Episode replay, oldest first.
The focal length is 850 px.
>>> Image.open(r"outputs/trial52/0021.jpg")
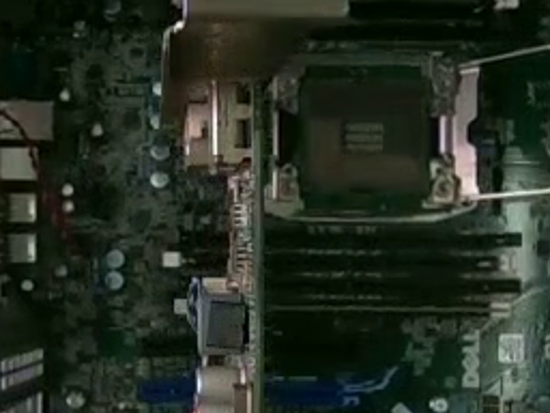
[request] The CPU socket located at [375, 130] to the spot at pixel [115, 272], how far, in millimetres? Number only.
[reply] 135
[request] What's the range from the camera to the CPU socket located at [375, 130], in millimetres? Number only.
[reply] 399
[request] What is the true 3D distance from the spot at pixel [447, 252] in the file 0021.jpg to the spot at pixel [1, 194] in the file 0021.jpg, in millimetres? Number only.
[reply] 202
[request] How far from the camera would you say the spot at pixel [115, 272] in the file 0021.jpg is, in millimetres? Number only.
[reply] 380
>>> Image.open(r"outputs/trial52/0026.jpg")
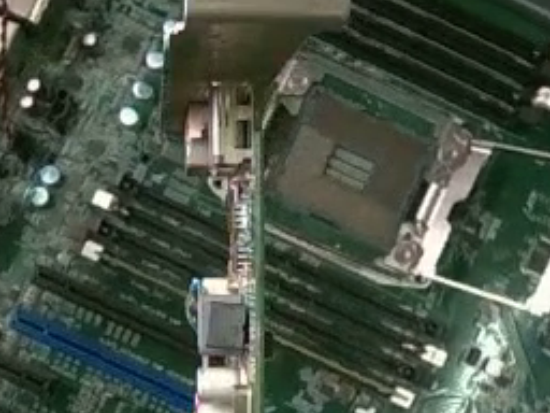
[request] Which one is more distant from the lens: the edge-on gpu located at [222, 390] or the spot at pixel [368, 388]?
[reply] spot at pixel [368, 388]
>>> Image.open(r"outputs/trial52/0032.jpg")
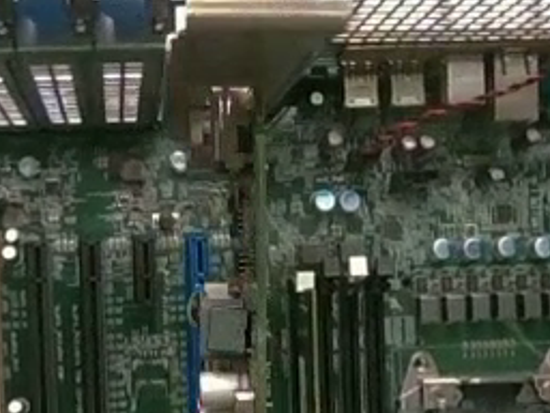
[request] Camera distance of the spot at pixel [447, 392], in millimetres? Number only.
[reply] 338
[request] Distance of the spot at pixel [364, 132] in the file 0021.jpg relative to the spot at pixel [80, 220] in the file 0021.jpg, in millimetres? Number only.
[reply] 135
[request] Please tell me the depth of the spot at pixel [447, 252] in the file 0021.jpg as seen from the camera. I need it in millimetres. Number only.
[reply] 395
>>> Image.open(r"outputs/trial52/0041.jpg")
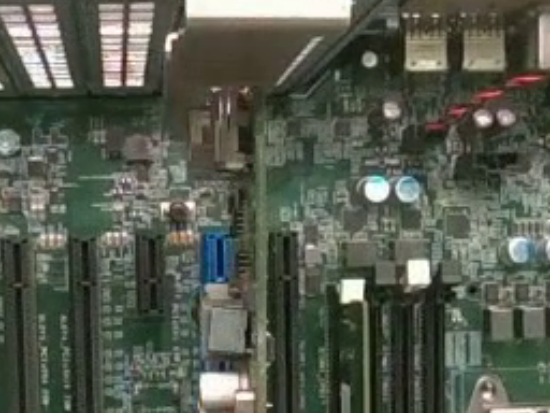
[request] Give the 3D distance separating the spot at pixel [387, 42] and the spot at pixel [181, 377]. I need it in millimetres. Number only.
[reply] 121
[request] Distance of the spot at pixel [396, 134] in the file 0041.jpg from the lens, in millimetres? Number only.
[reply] 280
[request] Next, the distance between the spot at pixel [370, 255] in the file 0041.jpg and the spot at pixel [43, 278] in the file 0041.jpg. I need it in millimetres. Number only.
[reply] 102
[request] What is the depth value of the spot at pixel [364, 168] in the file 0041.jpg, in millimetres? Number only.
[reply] 277
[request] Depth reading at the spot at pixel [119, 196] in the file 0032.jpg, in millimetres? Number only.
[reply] 328
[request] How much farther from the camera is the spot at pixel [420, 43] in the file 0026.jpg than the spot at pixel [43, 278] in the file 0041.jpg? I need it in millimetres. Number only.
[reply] 120
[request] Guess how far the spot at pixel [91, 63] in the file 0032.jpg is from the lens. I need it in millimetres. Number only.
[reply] 236
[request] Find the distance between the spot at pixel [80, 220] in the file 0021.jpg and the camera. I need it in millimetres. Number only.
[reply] 381
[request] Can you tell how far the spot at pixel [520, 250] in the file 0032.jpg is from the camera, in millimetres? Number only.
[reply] 353
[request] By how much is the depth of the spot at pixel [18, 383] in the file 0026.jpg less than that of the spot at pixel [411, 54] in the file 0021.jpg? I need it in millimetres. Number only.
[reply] 72
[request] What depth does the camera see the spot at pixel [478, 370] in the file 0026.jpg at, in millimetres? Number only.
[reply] 367
